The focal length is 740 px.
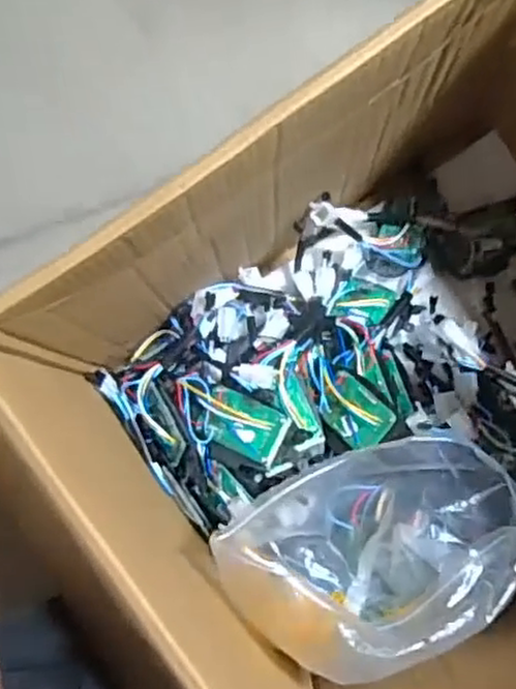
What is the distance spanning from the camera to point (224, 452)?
69.7cm

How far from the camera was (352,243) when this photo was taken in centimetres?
78.2

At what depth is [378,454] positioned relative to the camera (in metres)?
0.655

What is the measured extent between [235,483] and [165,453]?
0.250 ft

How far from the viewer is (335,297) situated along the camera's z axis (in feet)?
2.494

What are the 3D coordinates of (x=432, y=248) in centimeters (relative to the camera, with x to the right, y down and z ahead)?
(17.9, -9.2, 78.1)

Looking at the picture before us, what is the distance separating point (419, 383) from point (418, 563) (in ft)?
0.570

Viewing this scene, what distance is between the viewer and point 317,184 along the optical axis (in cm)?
69.1

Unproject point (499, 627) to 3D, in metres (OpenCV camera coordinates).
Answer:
(0.201, 0.237, 0.597)

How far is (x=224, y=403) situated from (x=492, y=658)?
1.047 ft

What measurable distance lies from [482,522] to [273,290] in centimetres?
31.0

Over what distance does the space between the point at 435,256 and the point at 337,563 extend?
13.07 inches

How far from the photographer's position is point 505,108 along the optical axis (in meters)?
0.776

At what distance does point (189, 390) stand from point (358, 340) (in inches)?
6.73

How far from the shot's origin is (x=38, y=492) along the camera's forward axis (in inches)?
17.35

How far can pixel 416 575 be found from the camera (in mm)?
649

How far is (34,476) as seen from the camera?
1.440 ft

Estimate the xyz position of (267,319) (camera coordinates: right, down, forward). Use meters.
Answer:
(0.009, -0.020, 0.746)
